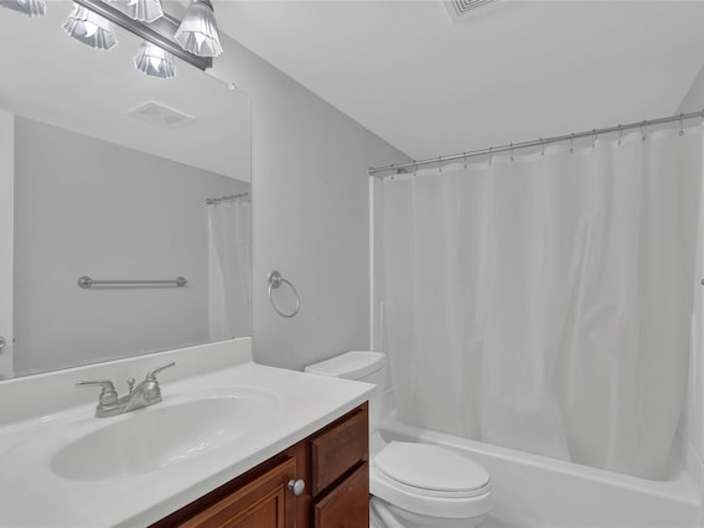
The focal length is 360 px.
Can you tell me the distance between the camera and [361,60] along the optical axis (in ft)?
5.14

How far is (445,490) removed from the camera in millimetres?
1356

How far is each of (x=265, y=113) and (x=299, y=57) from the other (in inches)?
10.8

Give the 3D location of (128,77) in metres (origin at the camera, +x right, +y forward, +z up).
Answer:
(-0.67, 1.09, 0.56)

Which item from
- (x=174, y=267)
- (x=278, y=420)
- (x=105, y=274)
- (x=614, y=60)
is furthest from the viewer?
(x=614, y=60)

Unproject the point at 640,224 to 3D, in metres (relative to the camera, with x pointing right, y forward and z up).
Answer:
(1.27, 1.58, 0.17)

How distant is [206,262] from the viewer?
1.29 metres

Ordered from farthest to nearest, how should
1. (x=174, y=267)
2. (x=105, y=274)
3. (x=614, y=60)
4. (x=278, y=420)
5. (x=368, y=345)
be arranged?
(x=368, y=345) > (x=614, y=60) > (x=174, y=267) > (x=105, y=274) > (x=278, y=420)

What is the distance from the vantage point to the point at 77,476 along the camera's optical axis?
2.41 ft

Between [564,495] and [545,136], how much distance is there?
219 cm

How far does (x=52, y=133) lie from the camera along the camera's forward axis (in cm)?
94

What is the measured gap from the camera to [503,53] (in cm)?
151

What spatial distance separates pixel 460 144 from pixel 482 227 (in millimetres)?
1029

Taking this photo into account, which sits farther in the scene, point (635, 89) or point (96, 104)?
point (635, 89)

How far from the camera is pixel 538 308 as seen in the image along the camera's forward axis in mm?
1786

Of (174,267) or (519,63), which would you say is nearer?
(174,267)

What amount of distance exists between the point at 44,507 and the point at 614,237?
6.64 ft

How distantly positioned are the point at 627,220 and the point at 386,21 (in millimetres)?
1333

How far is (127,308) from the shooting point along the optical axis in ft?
3.46

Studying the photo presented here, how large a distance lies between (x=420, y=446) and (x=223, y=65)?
5.98 ft

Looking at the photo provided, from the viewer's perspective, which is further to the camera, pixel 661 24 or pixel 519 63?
pixel 519 63

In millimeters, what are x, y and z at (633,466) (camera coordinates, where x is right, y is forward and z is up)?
(1262, 1602, -907)

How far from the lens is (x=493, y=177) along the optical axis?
1.89m
